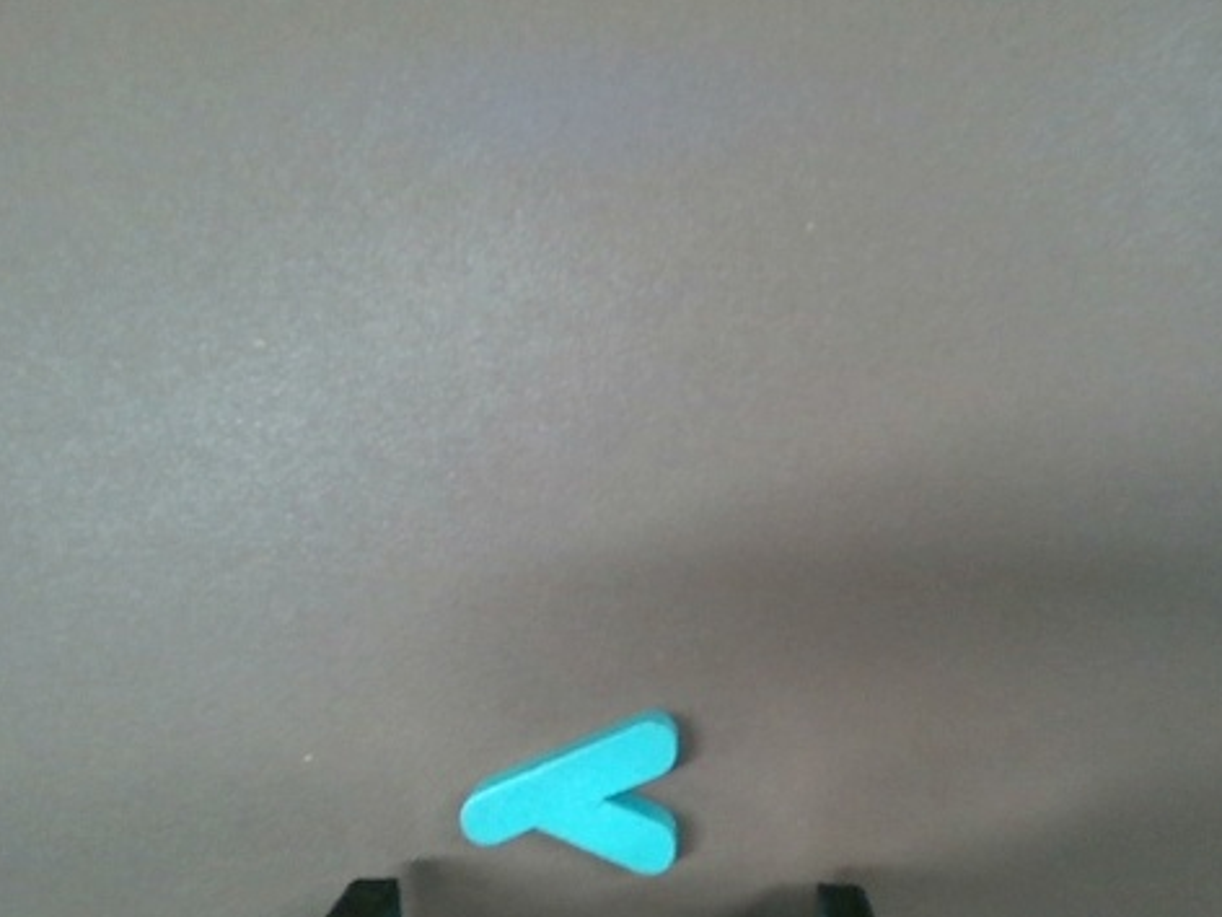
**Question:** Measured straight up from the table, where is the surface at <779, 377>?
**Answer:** 0.0 inches.

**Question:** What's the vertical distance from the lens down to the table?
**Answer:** 6.1 inches.

